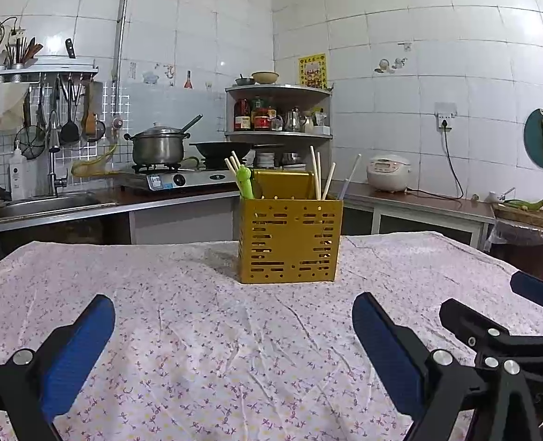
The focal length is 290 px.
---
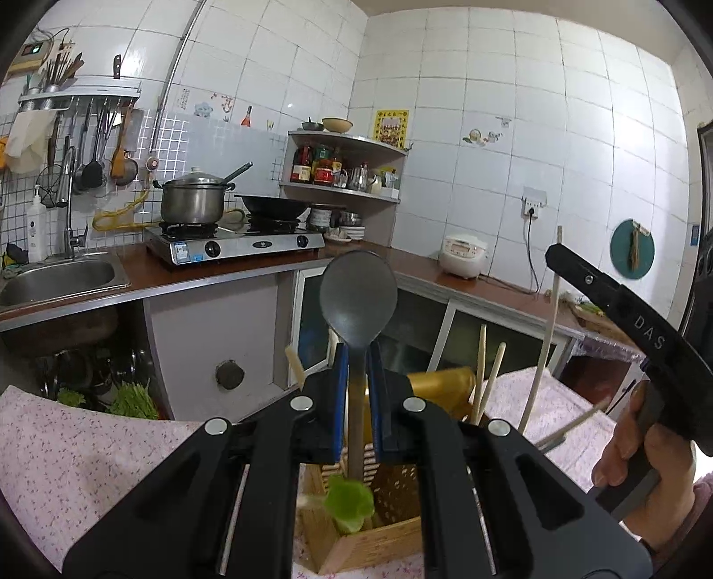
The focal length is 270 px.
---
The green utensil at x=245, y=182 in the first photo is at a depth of 0.399 m.
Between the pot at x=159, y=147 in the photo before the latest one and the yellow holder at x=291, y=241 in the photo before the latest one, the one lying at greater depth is the pot.
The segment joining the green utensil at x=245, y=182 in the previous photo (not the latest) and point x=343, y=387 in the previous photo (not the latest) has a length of 0.287 m.
